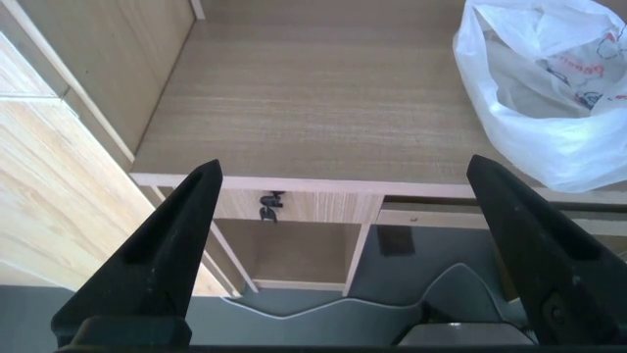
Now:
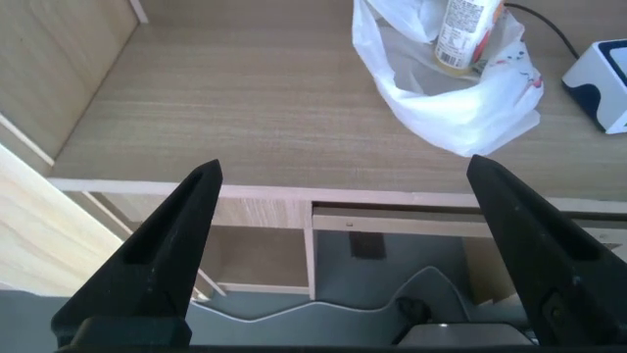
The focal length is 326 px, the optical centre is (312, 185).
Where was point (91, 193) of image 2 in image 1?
[159, 188]
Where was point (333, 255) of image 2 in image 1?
[363, 252]
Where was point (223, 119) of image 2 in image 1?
[296, 114]
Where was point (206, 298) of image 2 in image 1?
[238, 295]
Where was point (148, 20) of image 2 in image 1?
[205, 16]
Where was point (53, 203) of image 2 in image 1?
[124, 198]
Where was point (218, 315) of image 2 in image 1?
[251, 311]
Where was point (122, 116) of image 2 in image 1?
[195, 111]
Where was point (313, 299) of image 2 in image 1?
[345, 296]
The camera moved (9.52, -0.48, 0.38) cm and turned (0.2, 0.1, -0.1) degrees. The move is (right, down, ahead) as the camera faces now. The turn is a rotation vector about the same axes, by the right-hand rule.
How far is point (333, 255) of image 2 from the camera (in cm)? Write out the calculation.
Match in image 1: (363, 252)
Lens distortion: small
With the camera's turn undone = (363, 252) rotated by (-0.2, -0.1, 0.1) degrees = (362, 253)
Disparity in x = 362 − 333 = 29 px
Pixels from centre = 362 − 312 = 50 px
Depth = (focal length × move right − pixels from centre × move ahead) ÷ disparity = (326 × 9.52 − 50 × 0.38) ÷ 29 = (3103.52 − 19) ÷ 29 = 3084.52 ÷ 29 = 106.4 cm
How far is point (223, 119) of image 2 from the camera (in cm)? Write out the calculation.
Match in image 1: (296, 114)
Lens distortion: small
With the camera's turn undone = (296, 114) rotated by (-0.2, -0.1, 0.1) degrees = (296, 115)
Disparity in x = 296 − 223 = 73 px
Pixels from centre = 296 − 312 = -16 px
Depth = (focal length × move right − pixels from centre × move ahead) ÷ disparity = (326 × 9.52 − (-16) × 0.38) ÷ 73 = (3103.52 − (-6.08)) ÷ 73 = 3109.6 ÷ 73 = 42.6 cm
